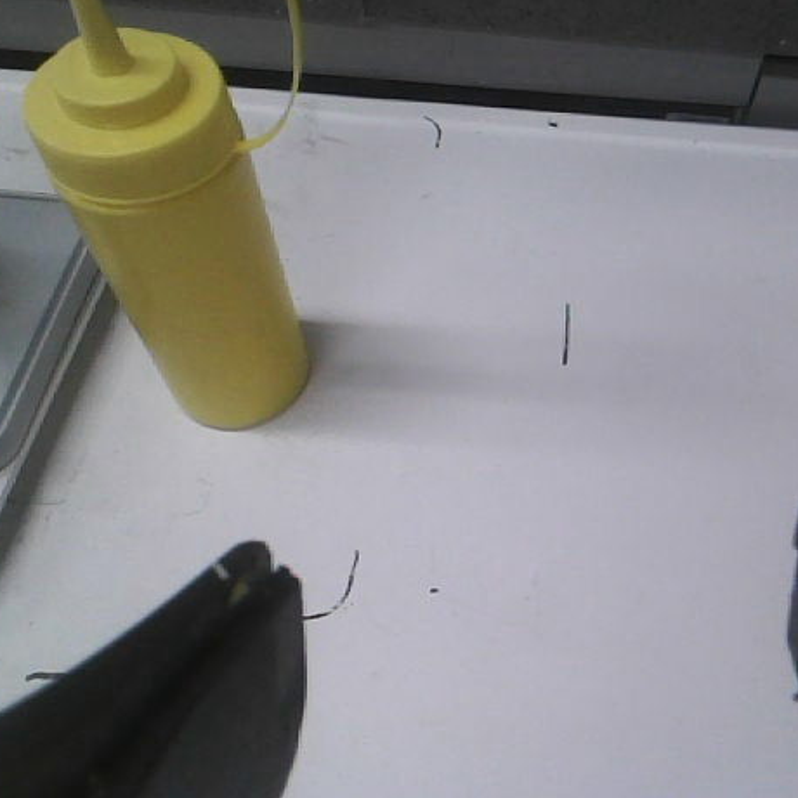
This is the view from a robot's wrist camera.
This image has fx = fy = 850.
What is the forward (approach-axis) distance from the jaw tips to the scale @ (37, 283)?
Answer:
Roughly 0.271 meters ahead of the tips.
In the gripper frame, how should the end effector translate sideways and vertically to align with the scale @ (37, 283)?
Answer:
It's 0.221 meters left and 0.030 meters down in the gripper's frame.
